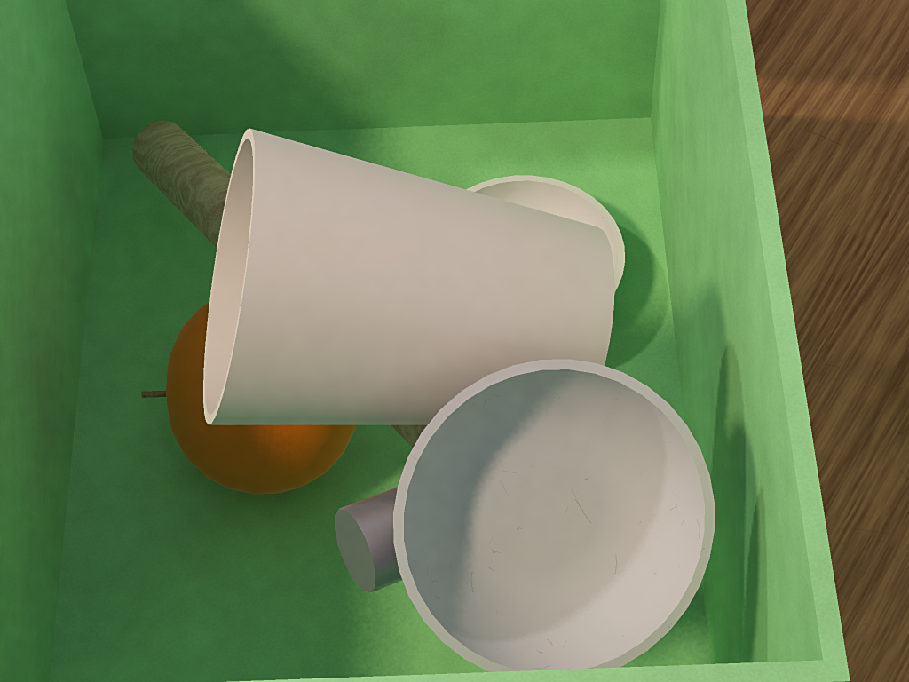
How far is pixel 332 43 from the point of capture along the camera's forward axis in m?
0.828

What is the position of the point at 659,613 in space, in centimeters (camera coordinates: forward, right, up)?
(56.9, 6.0, -8.0)

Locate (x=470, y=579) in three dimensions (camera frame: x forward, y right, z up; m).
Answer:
(0.578, 0.005, -0.071)

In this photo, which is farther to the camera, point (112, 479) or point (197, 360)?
point (112, 479)

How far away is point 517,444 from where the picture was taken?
58.0 centimetres

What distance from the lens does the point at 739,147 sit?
1.962ft

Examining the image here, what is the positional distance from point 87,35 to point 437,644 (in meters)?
0.300

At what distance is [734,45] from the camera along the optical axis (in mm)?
605

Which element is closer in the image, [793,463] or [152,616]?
[793,463]

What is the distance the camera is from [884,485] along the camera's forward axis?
76.6 cm

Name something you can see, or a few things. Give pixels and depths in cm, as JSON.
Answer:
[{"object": "cup", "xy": [384, 290], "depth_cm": 55.8}]

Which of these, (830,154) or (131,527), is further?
(830,154)

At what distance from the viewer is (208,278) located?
0.829m

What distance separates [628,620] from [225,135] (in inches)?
15.00

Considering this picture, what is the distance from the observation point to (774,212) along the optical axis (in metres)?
0.567

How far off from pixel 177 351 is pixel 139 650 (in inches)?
4.50

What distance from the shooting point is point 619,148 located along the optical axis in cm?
86.4

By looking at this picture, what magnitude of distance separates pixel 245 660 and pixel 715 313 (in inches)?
8.70
